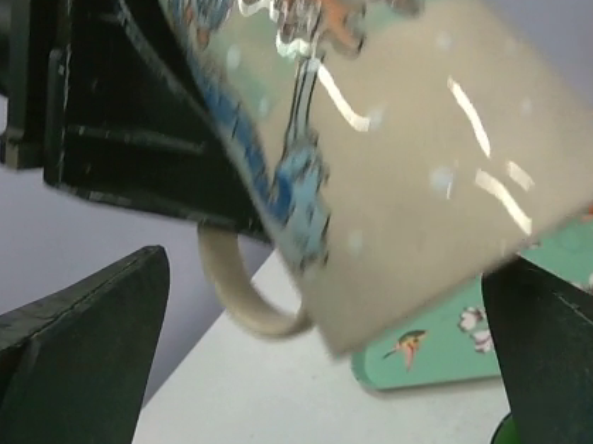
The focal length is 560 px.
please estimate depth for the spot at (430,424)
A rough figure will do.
55 cm
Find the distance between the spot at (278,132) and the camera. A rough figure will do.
12 cm
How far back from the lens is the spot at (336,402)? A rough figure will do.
63 cm
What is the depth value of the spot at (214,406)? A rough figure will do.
72 cm
